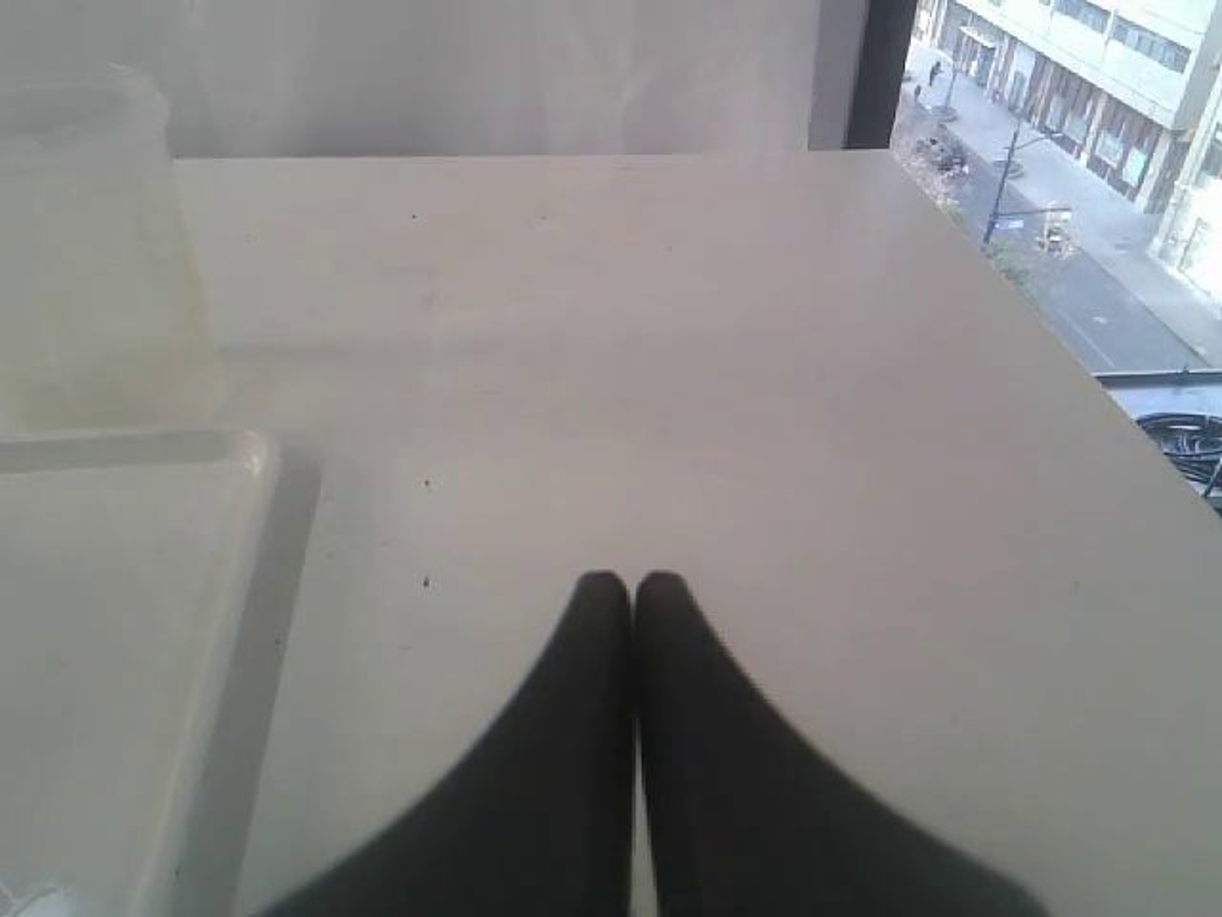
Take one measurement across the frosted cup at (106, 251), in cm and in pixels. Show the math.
Real size ~ 15.0 cm
Opposite edges: (101, 77), (112, 425)
Size in pixels = sqrt((112 - 101)**2 + (425 - 77)**2) = 348 px
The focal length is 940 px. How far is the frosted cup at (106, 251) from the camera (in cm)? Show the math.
Depth = focal length * real size / size in pixels = 940 * 15.0 / 348 = 40.5 cm
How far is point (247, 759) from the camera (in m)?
0.296
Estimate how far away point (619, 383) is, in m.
0.482
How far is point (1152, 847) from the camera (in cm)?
27.7
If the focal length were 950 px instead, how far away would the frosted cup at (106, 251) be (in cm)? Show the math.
Depth = focal length * real size / size in pixels = 950 * 15.0 / 348 = 40.9 cm
